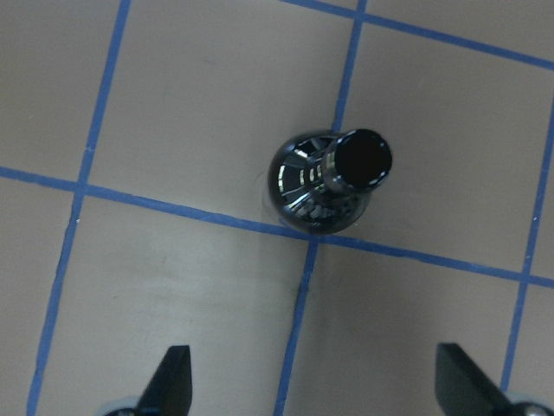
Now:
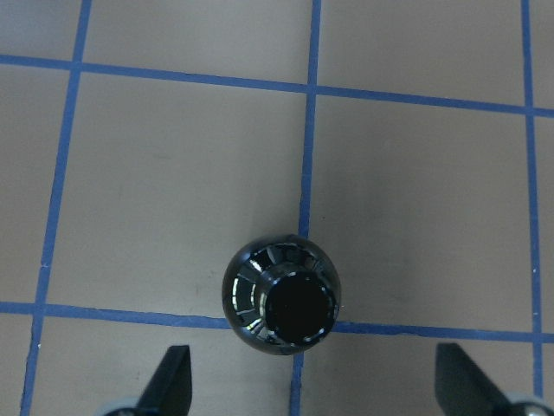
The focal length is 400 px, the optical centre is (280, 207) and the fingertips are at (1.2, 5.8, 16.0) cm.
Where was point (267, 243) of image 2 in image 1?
[310, 136]
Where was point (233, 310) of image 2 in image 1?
[278, 192]
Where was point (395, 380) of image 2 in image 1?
[392, 296]
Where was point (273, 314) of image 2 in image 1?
[338, 164]
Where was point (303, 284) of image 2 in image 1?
[366, 141]
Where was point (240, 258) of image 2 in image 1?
[284, 150]
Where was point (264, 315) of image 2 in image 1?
[333, 165]
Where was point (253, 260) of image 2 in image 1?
[298, 149]
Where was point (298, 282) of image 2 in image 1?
[361, 140]
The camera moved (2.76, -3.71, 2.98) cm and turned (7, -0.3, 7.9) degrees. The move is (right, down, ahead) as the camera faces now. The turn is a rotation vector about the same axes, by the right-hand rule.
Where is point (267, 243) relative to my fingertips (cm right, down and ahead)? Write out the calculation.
Same point in image 1: (310, 136)
Lens distortion: small
With the camera's turn undone = (310, 136) rotated by (-7, 0.3, -7.9) degrees = (305, 182)
Disparity in y = 182 - 243 = -61 px
Pixels from centre = 182 - 207 = -25 px
Depth = (focal length * move down - pixels from centre * move ahead) / disparity = (400 * (-3.71) - (-25) * 2.98) / (-61) = (-1484 - (-74.5)) / (-61) = -1409.5 / (-61) = 23.1 cm
Right of the camera = (x - centre x) * depth / focal length = (267 - 280) * 23.1 / 400 = -0.8 cm
Down from the camera = (y - centre y) * depth / focal length = (243 - 207) * 23.1 / 400 = 2.1 cm
Offset = (right, down, depth) - fingertips = (-0.8, 2.1, 23.1) - (1.2, 5.8, 16.0) = (-2.0, -3.7, 7.1) cm
Would the fingertips close on that exact spot? no
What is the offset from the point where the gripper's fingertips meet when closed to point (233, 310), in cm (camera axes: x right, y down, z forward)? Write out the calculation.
Same point in image 1: (278, 192)
Lens distortion: small
With the camera's turn undone = (278, 192) rotated by (-7, 0.3, -7.9) degrees = (281, 241)
Disparity in y = 241 - 310 = -69 px
Pixels from centre = 241 - 207 = 34 px
Depth = (focal length * move down - pixels from centre * move ahead) / disparity = (400 * (-3.71) - 34 * 2.98) / (-69) = (-1484 - 101.32) / (-69) = -1585.32 / (-69) = 23.0 cm
Right of the camera = (x - centre x) * depth / focal length = (233 - 280) * 23.0 / 400 = -2.7 cm
Down from the camera = (y - centre y) * depth / focal length = (310 - 207) * 23.0 / 400 = 5.9 cm
Offset = (right, down, depth) - fingertips = (-2.7, 5.9, 23.0) - (1.2, 5.8, 16.0) = (-3.9, 0.1, 7.0) cm
Would the fingertips close on that exact spot? no
